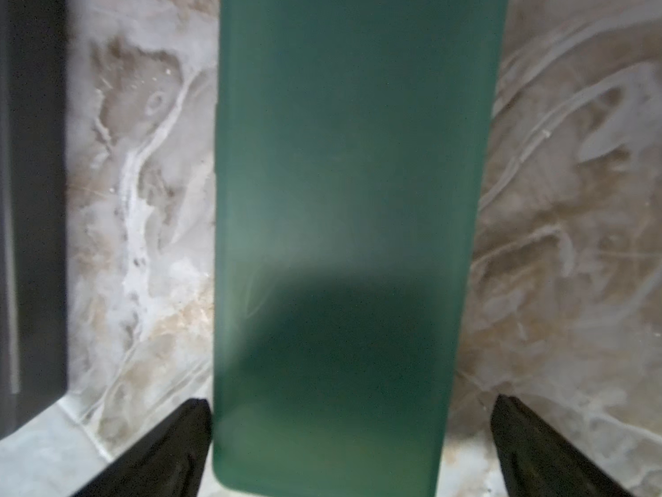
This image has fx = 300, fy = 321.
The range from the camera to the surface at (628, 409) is 0.096 m.
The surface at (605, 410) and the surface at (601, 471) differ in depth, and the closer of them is the surface at (601, 471).
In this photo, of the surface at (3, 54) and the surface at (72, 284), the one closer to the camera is the surface at (3, 54).
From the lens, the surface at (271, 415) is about 0.088 m away.
